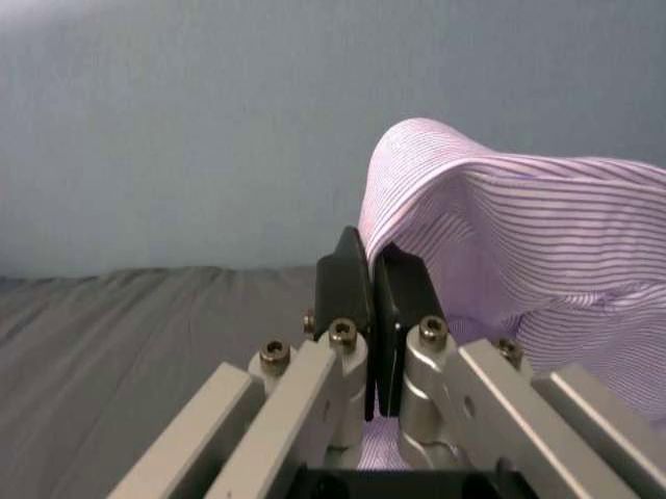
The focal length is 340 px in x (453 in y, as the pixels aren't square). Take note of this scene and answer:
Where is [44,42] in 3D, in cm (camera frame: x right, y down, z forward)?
(-40.7, -22.5, 48.5)

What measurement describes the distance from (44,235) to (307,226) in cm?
51.9

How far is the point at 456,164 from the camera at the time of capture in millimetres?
111

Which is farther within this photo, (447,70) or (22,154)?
(22,154)

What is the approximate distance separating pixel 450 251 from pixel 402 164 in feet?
0.108

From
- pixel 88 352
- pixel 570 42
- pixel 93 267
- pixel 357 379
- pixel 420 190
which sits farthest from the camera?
pixel 93 267

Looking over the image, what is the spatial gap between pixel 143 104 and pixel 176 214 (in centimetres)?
13.5

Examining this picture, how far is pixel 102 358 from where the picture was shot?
45.7 centimetres

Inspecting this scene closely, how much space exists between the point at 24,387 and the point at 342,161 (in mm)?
478

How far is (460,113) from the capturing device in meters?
0.421

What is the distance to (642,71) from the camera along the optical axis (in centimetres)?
37.1

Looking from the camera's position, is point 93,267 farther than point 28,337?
Yes

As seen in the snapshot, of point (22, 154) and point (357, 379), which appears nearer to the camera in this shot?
point (357, 379)

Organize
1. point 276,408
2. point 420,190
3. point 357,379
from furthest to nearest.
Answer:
point 420,190
point 357,379
point 276,408

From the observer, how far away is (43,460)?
0.366 meters

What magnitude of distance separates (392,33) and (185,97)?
0.291 metres

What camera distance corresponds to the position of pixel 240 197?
1.727ft

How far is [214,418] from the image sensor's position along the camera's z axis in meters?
0.068

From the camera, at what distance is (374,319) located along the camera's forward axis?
0.334ft

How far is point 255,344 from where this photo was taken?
43.2cm

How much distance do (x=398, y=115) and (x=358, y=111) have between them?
51 millimetres

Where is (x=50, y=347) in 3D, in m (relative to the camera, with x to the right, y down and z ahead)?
(-0.405, 0.105, 0.492)

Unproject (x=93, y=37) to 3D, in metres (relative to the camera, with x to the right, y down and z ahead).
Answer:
(-0.327, -0.223, 0.470)
